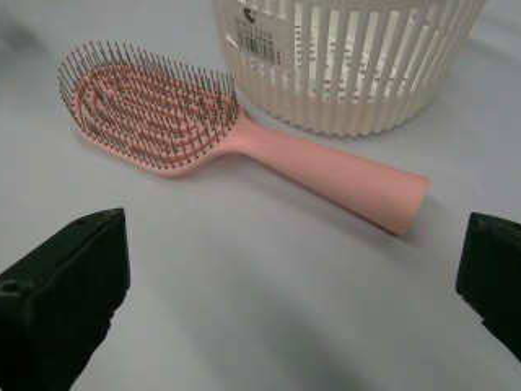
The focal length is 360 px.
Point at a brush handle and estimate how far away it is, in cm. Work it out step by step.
Position in the image: (380, 191)
Endpoints: (237, 147), (417, 208)
Apparent size = sqrt((417 - 237)^2 + (208 - 147)^2) = 190 px
Actual size: about 9.5 cm
Depth = focal length * actual size / apparent size = 360 * 9.5 / 190 = 18.0 cm
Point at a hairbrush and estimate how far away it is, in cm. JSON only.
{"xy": [152, 106], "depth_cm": 22.6}
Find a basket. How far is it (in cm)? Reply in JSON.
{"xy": [339, 62], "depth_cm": 16.6}
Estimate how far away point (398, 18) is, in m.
0.145
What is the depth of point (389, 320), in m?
0.156
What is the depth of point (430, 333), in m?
0.152
